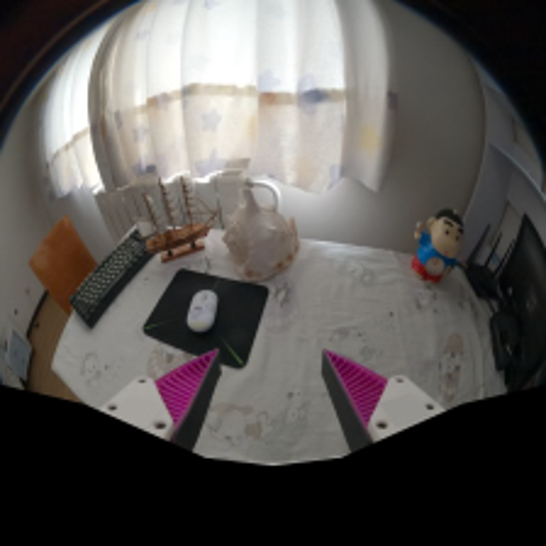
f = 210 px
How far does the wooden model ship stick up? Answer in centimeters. 18.1cm
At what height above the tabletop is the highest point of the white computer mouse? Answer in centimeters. 3.3cm
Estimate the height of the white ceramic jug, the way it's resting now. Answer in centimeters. 14.9cm
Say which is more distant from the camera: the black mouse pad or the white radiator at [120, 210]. the white radiator
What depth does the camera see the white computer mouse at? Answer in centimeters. 42.1cm
